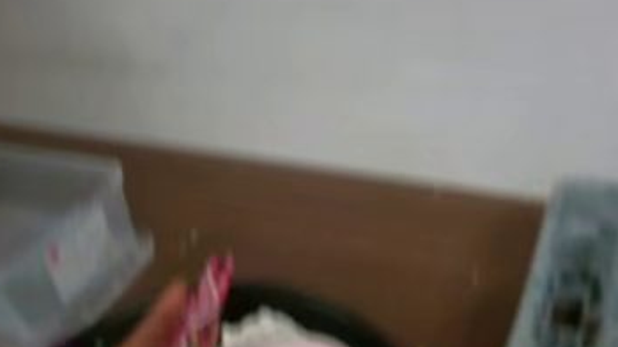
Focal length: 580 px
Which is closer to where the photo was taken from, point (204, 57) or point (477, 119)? Point (477, 119), by the look of it.
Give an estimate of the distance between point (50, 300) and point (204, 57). Just about 0.370 m.
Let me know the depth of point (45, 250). It's roughly 0.506 m from the lens.
